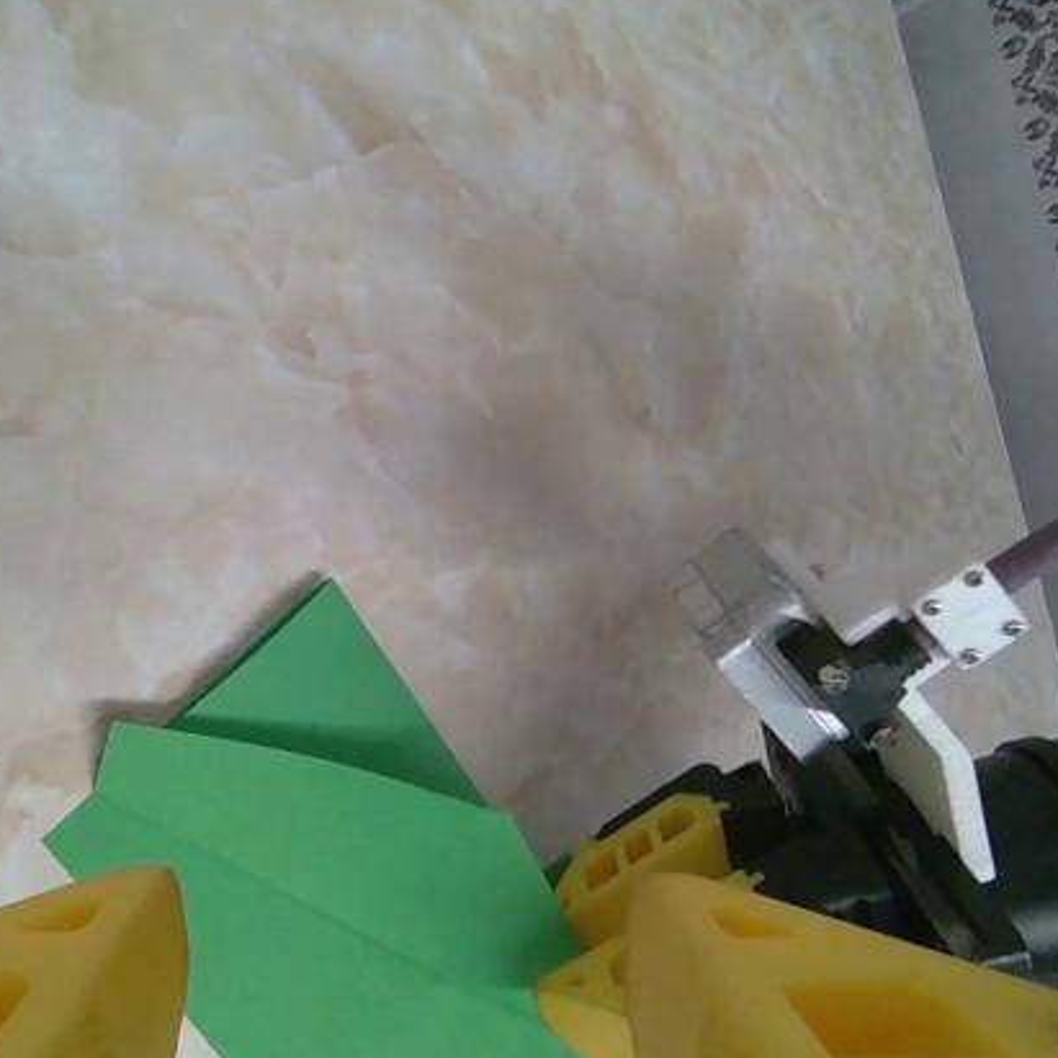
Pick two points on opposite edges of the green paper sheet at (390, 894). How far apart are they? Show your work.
Real size ~ 8.4 cm
Edge pixels: (212, 1041), (491, 812)
Apparent size = sqrt((491 - 212)**2 + (1041 - 812)**2) = 361 px
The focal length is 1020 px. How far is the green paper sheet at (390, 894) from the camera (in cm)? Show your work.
Distance = focal length * real size / apparent size = 1020 * 8.4 / 361 = 23.7 cm
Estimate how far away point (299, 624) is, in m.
0.255
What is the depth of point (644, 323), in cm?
39.2
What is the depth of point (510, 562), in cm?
31.6
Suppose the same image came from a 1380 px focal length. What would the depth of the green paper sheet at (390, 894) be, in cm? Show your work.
Distance = focal length * real size / apparent size = 1380 * 8.4 / 361 = 32.1 cm
